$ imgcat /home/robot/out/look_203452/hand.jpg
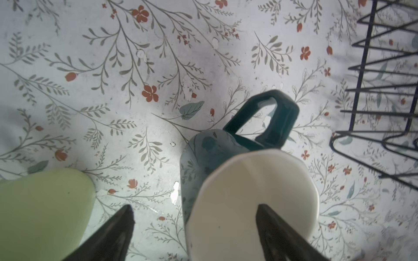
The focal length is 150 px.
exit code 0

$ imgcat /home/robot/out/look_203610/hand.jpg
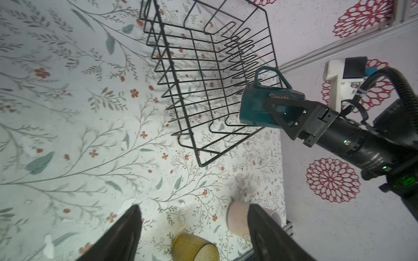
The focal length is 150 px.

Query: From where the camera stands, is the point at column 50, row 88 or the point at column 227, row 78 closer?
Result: point at column 50, row 88
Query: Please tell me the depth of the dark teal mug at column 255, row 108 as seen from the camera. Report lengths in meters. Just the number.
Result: 0.306
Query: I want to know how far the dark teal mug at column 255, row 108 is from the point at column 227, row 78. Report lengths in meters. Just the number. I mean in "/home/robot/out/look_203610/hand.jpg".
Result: 0.227
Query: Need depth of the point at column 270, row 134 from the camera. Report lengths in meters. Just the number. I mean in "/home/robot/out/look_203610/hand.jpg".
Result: 0.664
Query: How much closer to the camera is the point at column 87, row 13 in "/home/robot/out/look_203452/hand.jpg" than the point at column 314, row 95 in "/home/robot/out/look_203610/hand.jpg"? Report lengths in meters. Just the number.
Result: 0.557
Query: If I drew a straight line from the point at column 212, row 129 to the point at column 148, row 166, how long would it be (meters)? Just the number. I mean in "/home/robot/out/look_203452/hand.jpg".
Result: 0.090
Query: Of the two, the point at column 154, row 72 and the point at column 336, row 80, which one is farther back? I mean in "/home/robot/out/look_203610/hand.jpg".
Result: point at column 154, row 72
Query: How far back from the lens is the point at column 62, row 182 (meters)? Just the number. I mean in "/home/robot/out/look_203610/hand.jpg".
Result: 0.211
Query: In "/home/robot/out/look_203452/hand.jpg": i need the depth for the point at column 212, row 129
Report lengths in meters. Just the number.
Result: 0.177
